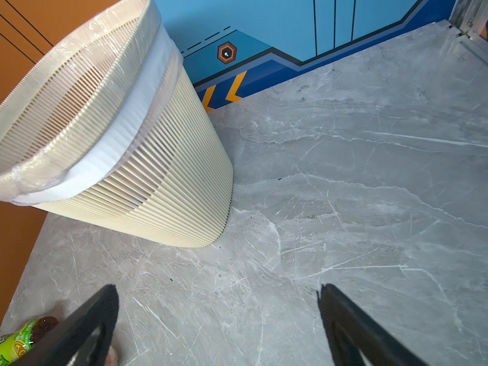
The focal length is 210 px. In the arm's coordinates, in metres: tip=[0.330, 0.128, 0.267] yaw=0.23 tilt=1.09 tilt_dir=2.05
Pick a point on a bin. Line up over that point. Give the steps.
Bin: pixel (154, 177)
Going straight down, the gripper lands at: (293, 309)
Gap right in the picture ~ -0.092 m
Gap up in the picture ~ 0.110 m
Picture right, in the arm's axes = (cos(yaw), sin(yaw)) = (cos(0.23), sin(0.23)) = (0.974, 0.228)
Picture up, in the arm's axes = (-sin(yaw), cos(yaw)) = (-0.228, 0.974)
Move = gap right * picture right + gap up * picture up = -0.092 * (0.974, 0.228) + 0.110 * (-0.228, 0.974) = (-0.115, 0.086) m
New position = tip + move = (0.330, 0.128) + (-0.115, 0.086) = (0.215, 0.214) m
Distance to move = sqrt((-0.115)**2 + 0.086**2) = 0.144 m
Lined up already (within 0.02 m)? 0.144 >= 0.02, so no
